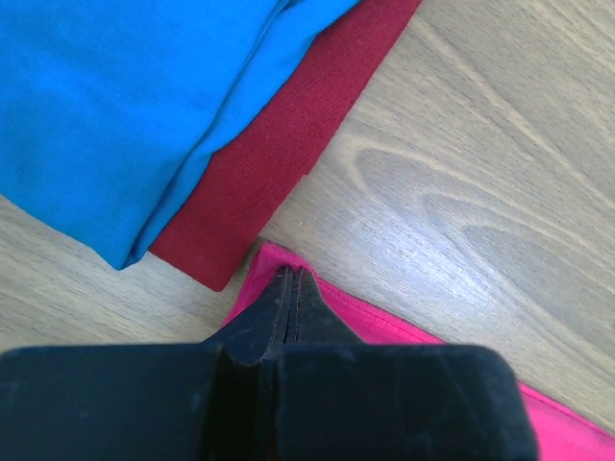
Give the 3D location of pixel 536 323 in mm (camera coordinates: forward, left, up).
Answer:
(173, -105, -41)

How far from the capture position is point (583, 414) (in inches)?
7.29

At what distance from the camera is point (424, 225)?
15.8cm

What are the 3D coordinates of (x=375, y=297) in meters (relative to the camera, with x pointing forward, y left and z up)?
(0.160, -0.028, -0.026)

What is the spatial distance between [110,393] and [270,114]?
11.0 cm

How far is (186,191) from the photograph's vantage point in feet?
0.417

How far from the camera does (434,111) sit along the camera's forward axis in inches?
5.97

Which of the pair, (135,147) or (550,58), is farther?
(550,58)

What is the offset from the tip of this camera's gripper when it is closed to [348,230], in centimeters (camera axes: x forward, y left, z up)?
(0.5, -2.1, 1.9)

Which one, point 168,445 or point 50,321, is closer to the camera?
point 168,445

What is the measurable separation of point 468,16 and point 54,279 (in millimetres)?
191

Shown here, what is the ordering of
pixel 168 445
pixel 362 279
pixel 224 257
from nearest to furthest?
pixel 168 445, pixel 224 257, pixel 362 279

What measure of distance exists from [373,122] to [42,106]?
11.0 cm

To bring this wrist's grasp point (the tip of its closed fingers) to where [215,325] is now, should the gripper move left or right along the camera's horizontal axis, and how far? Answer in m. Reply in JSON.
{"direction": "left", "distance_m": 0.033}

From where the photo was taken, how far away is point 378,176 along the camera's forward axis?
0.500 ft

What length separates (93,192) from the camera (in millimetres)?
113

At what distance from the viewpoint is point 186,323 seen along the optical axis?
15.1cm

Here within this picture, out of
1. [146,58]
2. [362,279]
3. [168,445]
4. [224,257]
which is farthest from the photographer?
[362,279]

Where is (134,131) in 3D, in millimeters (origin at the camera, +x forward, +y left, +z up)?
(111, 53, 31)

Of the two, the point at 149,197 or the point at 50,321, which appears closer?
the point at 149,197

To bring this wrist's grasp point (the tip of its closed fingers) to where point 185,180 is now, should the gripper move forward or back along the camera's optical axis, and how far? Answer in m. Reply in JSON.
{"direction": "back", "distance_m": 0.025}

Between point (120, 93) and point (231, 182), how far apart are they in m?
0.042

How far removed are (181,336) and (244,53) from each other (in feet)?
0.355

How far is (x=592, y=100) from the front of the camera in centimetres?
16.1

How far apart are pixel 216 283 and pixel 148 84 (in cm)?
6.9

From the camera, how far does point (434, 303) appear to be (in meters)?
0.164

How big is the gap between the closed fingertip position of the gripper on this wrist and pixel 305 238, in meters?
0.016
